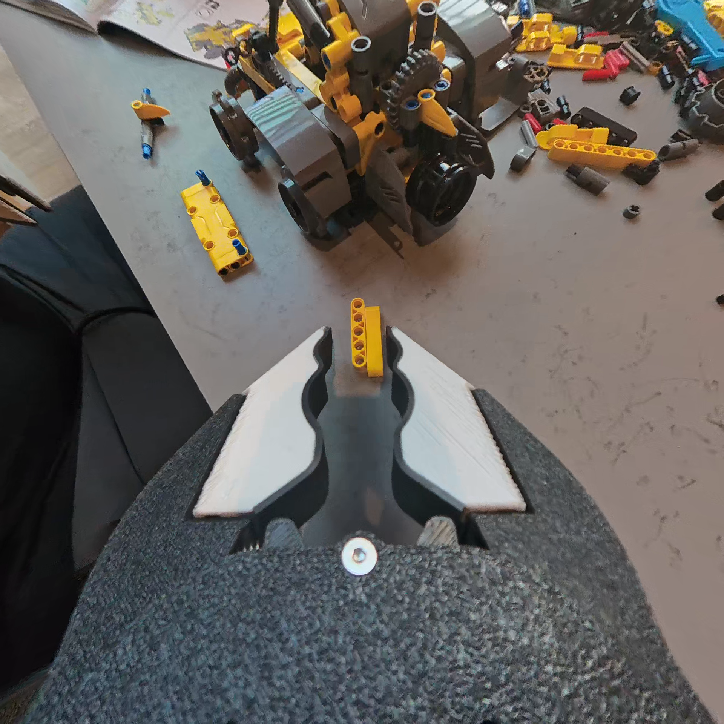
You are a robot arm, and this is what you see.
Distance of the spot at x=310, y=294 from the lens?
Estimated at 180 mm.

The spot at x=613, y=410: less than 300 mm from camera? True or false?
true

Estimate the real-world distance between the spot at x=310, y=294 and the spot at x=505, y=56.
Approximately 223 mm.

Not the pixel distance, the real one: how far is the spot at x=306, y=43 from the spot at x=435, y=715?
~243 mm

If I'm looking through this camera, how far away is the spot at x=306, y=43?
I'd estimate 157 mm.

